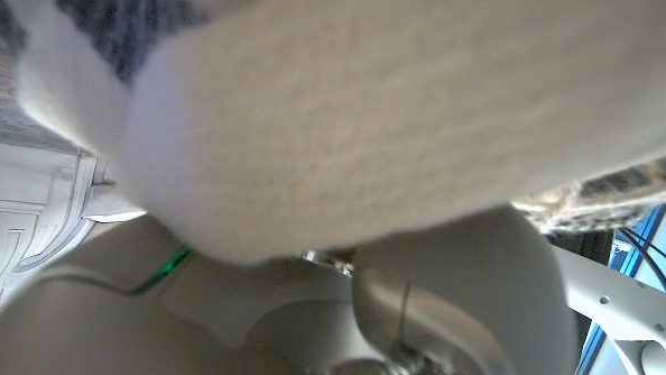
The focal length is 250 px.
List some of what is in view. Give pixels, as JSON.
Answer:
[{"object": "scarf", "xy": [360, 116]}]

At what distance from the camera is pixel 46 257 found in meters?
0.467

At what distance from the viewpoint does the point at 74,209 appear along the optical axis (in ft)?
1.466

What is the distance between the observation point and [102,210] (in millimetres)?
493

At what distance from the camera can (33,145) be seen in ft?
1.275

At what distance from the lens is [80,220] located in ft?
1.542
